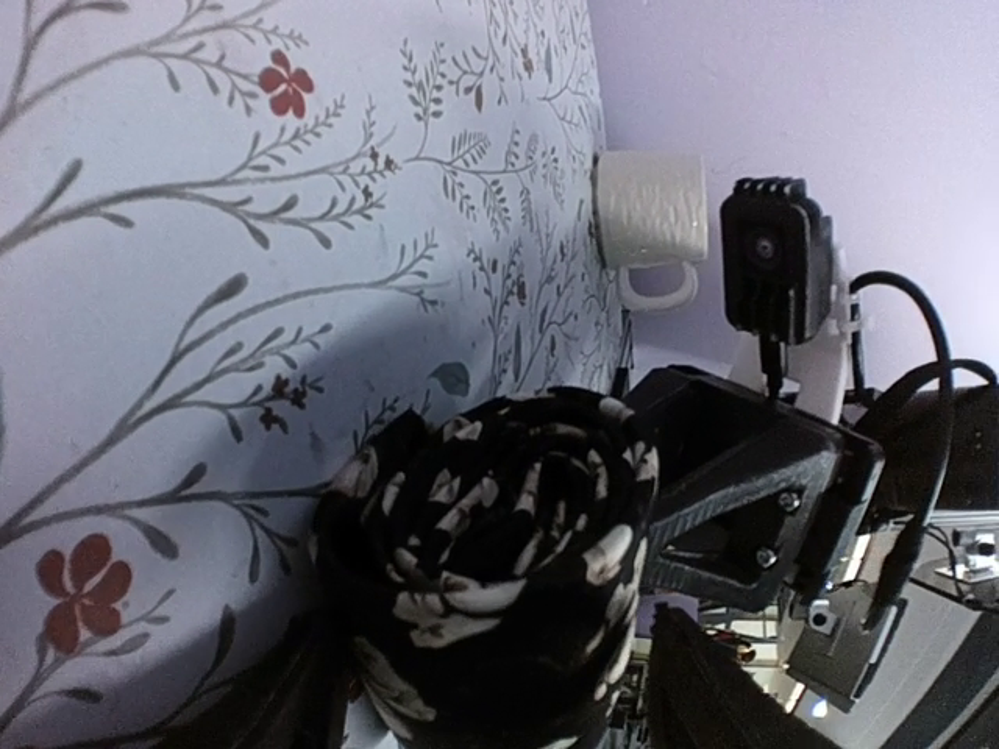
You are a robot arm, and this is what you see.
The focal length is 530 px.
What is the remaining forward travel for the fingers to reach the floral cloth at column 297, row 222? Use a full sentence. The approach-axis offset between the TCP and the floral cloth at column 297, row 222 is 1.2 inches.
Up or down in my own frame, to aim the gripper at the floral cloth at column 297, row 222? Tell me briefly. It's up in the gripper's frame.
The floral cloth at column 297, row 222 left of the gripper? yes
